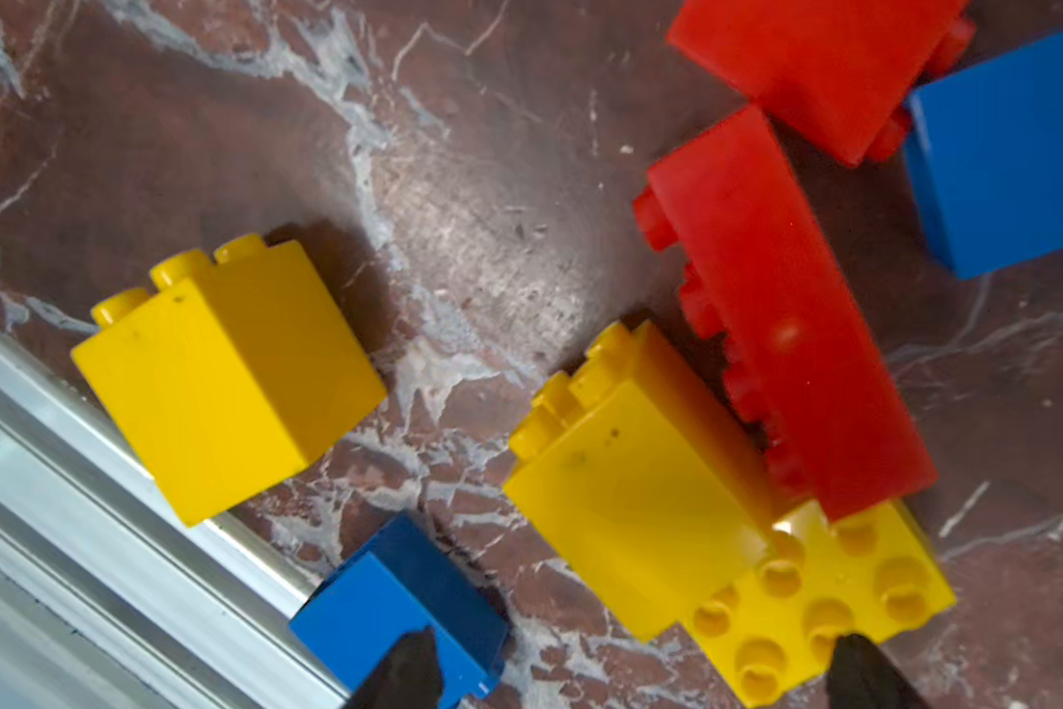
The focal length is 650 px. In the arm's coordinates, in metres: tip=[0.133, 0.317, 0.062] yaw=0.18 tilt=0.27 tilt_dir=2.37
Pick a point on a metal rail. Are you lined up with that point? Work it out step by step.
Metal rail: at (21, 427)
Going straight down, the gripper lands at: (638, 560)
Offset right in the image ≈ -0.164 m
Offset up in the image ≈ -0.002 m
Image right, in the arm's axes = (cos(yaw), sin(yaw)) = (cos(0.18), sin(0.18)) = (0.984, 0.179)
Image up, in the arm's axes = (-sin(yaw), cos(yaw)) = (-0.179, 0.984)
Move = offset right × image right + offset up × image up = -0.164 × (0.984, 0.179) + (-0.002) × (-0.179, 0.984) = (-0.161, -0.031) m
New position = tip + move = (0.133, 0.317) + (-0.161, -0.031) = (-0.028, 0.286) m
Distance to move = √((-0.161)² + (-0.031)²) = 0.164 m
Lined up (within 0.02 m)? 0.164 ≥ 0.02, so no
